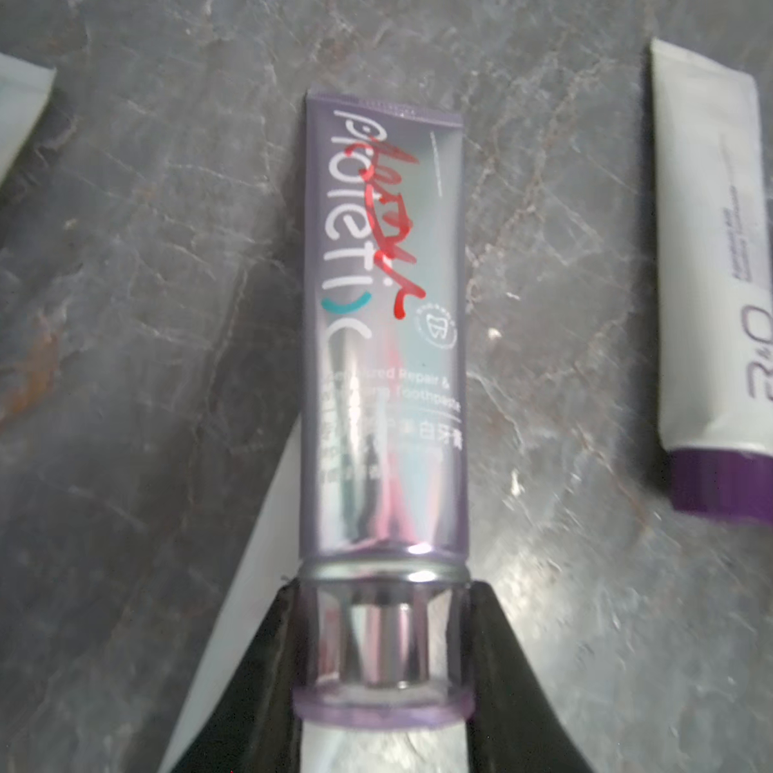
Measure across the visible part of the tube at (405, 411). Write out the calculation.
Real span ≈ 3.6 cm
Endpoints: (303, 410), (463, 413)
Apparent span = √((463 − 303)² + (413 − 410)²) = 160 px
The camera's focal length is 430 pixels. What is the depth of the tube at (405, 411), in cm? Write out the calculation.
Distance from the camera = focal length × real span / apparent span = 430 × 3.6 / 160 = 9.7 cm
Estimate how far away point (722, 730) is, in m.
0.145
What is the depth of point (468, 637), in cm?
8.3
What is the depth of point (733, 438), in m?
0.136
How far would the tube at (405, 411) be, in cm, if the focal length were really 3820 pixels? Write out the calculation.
Distance from the camera = focal length × real span / apparent span = 3820 × 3.6 / 160 = 86.0 cm
